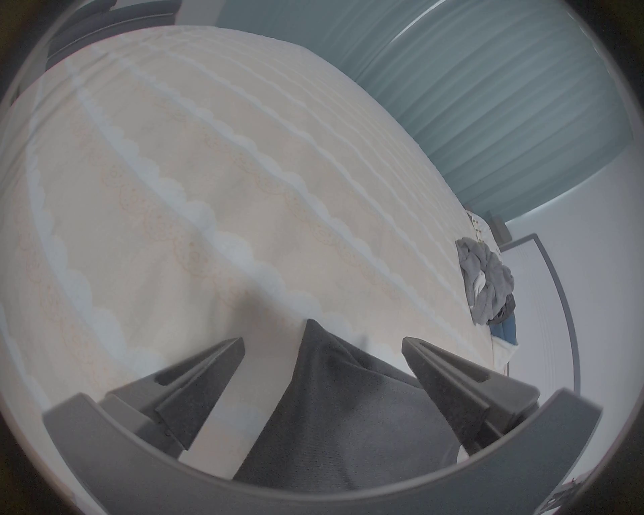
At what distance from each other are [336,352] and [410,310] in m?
0.11

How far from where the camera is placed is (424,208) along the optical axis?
0.32m

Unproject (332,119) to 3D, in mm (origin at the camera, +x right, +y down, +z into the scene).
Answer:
(20, -232, 242)

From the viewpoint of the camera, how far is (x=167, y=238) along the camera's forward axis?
0.245 feet

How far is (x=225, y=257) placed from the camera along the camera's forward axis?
0.09 metres

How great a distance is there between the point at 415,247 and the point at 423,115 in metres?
1.35

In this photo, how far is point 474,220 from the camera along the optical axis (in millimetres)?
913

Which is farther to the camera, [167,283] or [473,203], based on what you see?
[473,203]

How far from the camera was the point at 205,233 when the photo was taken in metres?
0.09

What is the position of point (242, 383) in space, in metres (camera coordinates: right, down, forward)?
(-0.040, 0.064, 0.072)

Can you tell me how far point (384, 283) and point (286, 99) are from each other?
275mm

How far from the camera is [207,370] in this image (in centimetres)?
5.6

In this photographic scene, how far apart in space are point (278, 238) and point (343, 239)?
5.8 centimetres

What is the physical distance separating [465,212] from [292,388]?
131.6cm

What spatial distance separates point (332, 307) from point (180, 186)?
0.13 m

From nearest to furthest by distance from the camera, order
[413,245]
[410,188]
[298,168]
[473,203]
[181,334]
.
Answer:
[181,334] → [298,168] → [413,245] → [410,188] → [473,203]

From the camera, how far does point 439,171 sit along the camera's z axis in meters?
1.14

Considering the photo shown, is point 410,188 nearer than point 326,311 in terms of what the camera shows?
No

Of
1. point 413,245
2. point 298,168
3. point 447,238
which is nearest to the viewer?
point 298,168

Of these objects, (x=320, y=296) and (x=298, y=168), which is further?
(x=298, y=168)

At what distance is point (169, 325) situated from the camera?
0.06 metres

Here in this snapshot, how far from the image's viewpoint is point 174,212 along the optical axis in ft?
0.26

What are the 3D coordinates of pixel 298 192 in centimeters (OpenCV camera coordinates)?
(-1.9, -5.4, 13.8)
